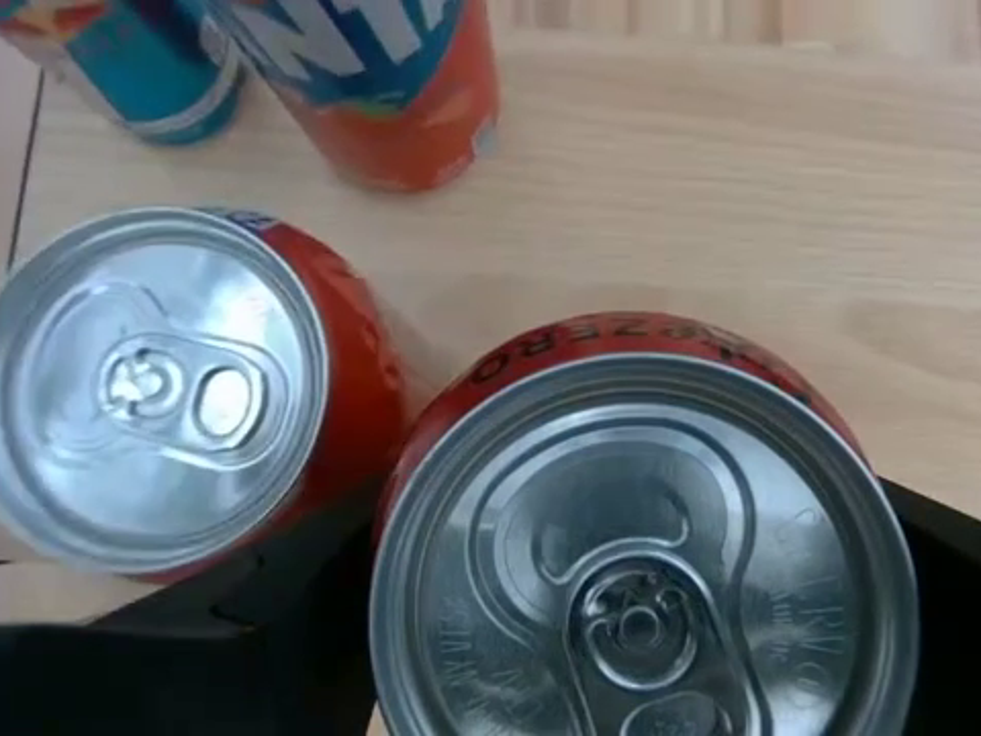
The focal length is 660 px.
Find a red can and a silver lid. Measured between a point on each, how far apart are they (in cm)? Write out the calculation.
Red can: at (372, 64), depth: about 15.1 cm
Silver lid: at (644, 581), depth: about 7.3 cm
Offset across the image: about 10.7 cm
Depth offset = 15.1 - 7.3 = 7.8 cm
Distance = sqrt(offset across the image^2 + depth offset^2) = sqrt(10.7^2 + 7.8^2) = 13.2 cm
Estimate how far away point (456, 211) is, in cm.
23.0
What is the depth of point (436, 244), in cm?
22.8
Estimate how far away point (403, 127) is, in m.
0.180
